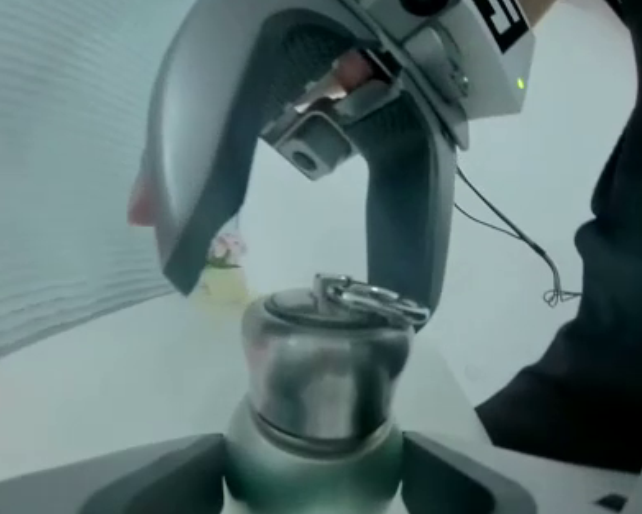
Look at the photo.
how far away is the travel cup at (312, 498) from the spot at pixel (178, 490)
Answer: About 37mm
How far is the spot at pixel (235, 370) away from the spot at pixel (375, 229)?
Answer: About 247mm
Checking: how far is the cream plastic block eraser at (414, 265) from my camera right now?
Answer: Not in this picture
Depth-wise, which is further back, the spot at pixel (419, 96) or the steel lid at (322, 358)?
Answer: The spot at pixel (419, 96)
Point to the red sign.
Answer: Not found
